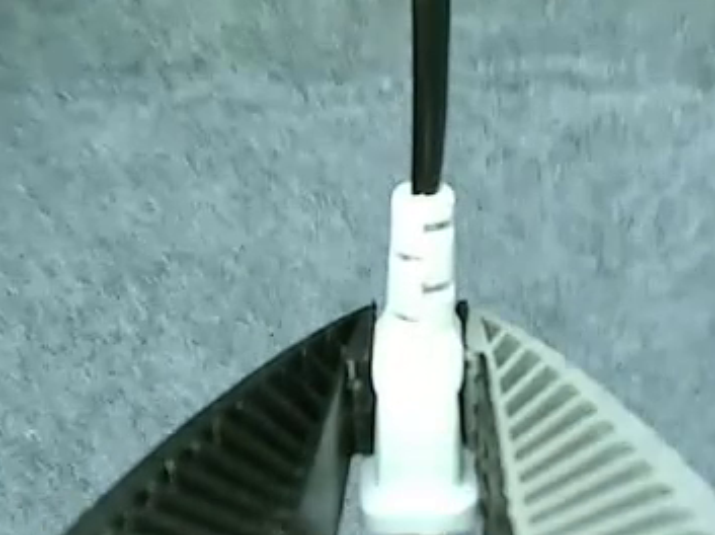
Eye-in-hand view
how far is the point at <612, 479> from the point at <217, 469> in real life
Give it in cm. Digits only.
4.3
The point at <545, 61> is how far from the point at <529, 29> (cm)? Digits only.
0.9
Give me the range from the camera to the point at <545, 61>. Give it in cm. Digits only.
21.6
The point at <578, 55> and the point at <179, 339>: which of them is farther from the lens?
point at <179, 339>
How far does the camera sit from the point at <612, 479> (cm)? Digits only.
9.7
Between the point at <179, 339> and the point at <628, 67>, how far is it (cm)? Digits only.
13.7
Give me the range from the camera to the point at <628, 67>. Give it in cm. Digits only.
20.8
Report the depth value at the point at <217, 469>. Give it in cm. Digits only.
10.4
